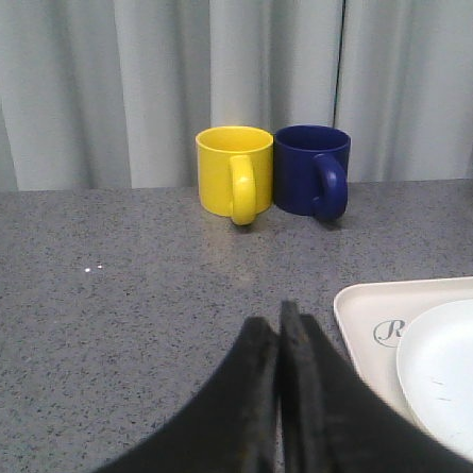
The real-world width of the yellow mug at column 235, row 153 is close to 8cm.
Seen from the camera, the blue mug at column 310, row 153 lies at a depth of 57cm.
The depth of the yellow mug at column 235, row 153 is 56cm.
